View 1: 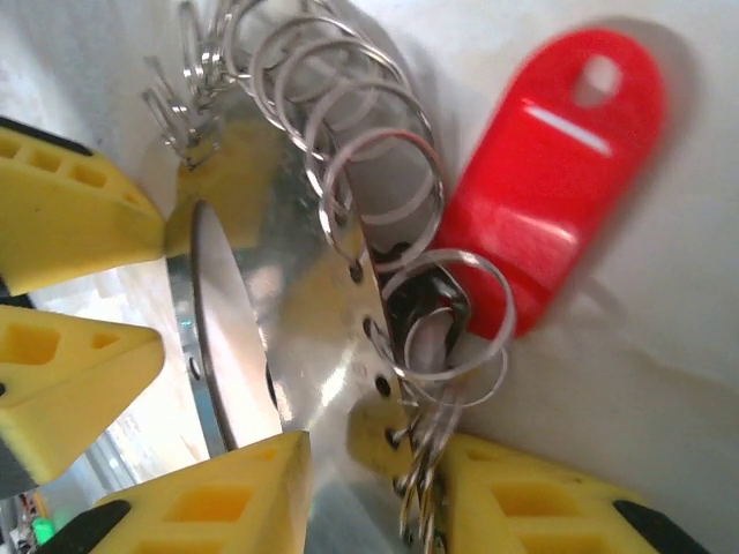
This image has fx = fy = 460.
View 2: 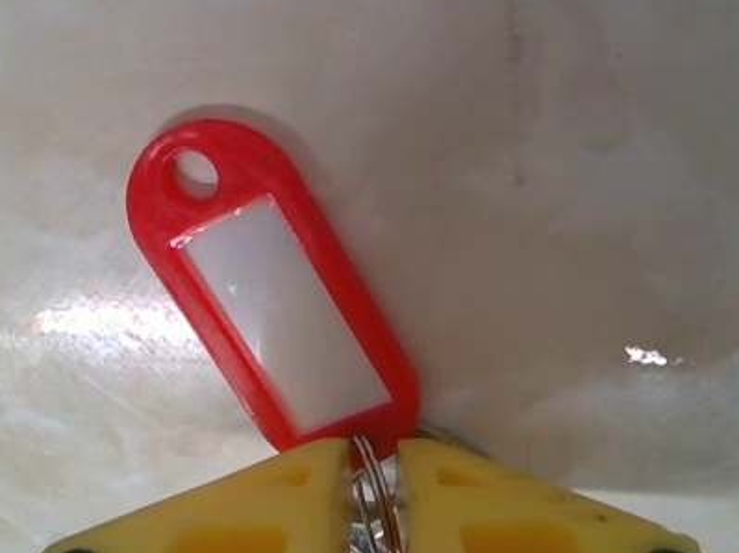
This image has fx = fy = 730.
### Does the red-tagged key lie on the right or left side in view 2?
Left

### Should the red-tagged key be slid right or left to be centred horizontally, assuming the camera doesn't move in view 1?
Left

